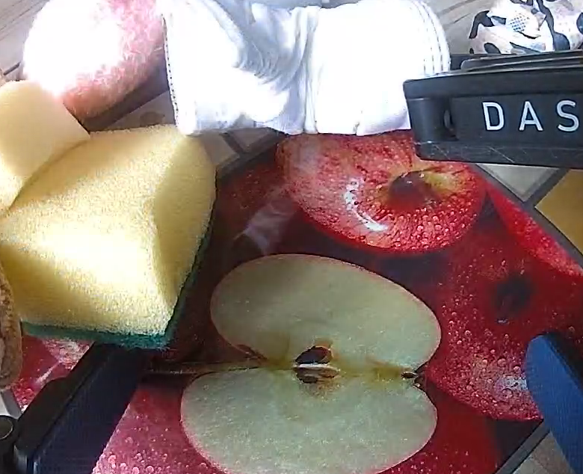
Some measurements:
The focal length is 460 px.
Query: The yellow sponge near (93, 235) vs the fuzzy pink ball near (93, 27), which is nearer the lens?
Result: The nearer one is the yellow sponge.
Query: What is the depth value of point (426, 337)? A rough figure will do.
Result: About 11 centimetres.
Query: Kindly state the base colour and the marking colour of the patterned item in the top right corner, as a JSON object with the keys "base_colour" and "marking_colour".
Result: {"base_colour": "white", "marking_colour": "black"}
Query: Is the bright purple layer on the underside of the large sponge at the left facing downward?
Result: The layer on the underside of that sponge is dark green, not purple.
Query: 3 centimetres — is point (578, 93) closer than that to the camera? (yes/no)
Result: no
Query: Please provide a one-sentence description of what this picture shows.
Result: The picture shows a surface printed with red apples, one of them cut open, surrounded by sponges, a folded white fabric item, a fuzzy pink object and dark parts of a gripper.
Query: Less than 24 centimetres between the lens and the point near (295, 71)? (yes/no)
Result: yes
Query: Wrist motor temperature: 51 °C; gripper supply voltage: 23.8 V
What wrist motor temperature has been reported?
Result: 51 °C
